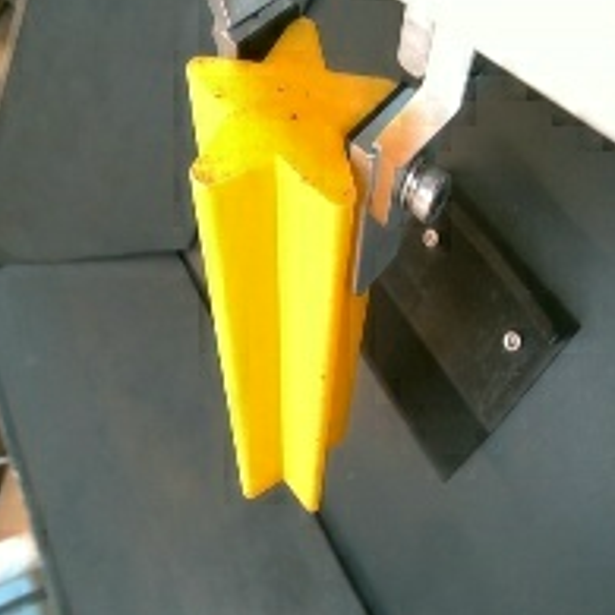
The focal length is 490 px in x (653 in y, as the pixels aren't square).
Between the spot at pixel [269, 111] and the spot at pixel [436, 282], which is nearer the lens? The spot at pixel [269, 111]
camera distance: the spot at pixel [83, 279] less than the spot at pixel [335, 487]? No
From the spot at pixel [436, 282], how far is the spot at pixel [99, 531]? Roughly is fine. Roughly 13 inches
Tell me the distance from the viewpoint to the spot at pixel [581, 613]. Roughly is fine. Roughly 12 inches
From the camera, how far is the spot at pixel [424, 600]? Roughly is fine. Roughly 15 inches
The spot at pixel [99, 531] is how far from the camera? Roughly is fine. Roughly 16 inches
